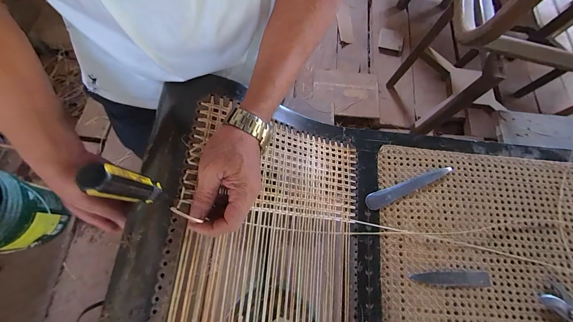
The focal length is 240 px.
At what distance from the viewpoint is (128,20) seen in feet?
0.836

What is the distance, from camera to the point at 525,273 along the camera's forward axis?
42.4 centimetres

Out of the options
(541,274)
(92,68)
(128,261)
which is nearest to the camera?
(128,261)

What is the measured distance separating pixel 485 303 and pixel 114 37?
68.5 cm

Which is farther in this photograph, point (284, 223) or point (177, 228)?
point (284, 223)

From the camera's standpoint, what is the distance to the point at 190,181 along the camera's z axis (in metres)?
0.318

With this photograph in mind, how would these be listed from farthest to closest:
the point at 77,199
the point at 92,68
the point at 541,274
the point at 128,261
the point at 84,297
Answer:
the point at 84,297 > the point at 541,274 > the point at 92,68 > the point at 77,199 > the point at 128,261

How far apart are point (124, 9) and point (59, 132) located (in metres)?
0.199

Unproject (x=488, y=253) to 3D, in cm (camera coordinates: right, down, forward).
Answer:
(36.0, 16.5, 43.0)

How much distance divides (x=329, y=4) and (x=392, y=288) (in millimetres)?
444

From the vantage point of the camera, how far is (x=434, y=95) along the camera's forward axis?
4.425 ft

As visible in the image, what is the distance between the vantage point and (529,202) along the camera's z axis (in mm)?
460

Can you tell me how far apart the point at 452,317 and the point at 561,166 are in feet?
1.241

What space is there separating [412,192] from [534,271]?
240 millimetres

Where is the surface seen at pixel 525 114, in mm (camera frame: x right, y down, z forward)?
(652, -127, 659)

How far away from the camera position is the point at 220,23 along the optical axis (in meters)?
0.288

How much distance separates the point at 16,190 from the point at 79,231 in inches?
12.35

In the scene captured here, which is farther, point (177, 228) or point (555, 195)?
point (555, 195)

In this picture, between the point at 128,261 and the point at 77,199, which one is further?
the point at 77,199

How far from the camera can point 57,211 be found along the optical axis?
987mm

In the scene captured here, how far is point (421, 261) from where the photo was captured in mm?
427

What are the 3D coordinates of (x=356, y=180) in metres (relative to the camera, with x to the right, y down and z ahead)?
(0.135, 0.038, 0.464)

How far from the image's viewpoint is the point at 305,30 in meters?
0.292
